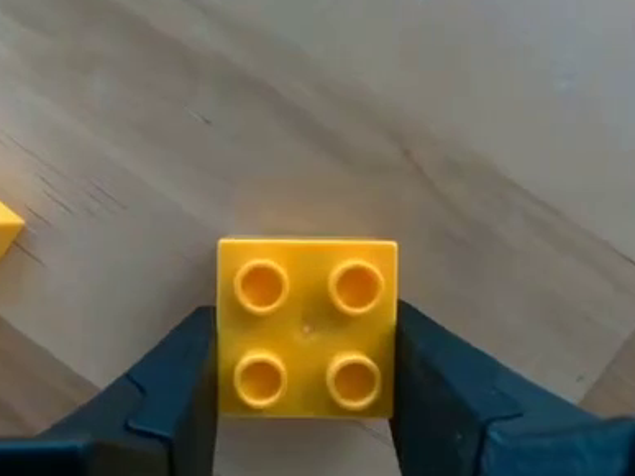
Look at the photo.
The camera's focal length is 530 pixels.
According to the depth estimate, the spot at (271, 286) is 92 millimetres from the camera.
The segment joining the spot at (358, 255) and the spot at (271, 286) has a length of 16 millimetres.
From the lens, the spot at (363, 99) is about 111 millimetres away.
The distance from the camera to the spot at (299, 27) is 110 millimetres.
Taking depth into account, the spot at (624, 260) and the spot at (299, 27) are 80 millimetres apart.
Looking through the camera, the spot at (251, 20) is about 109 millimetres away.
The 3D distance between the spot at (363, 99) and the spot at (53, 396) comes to 92 millimetres.
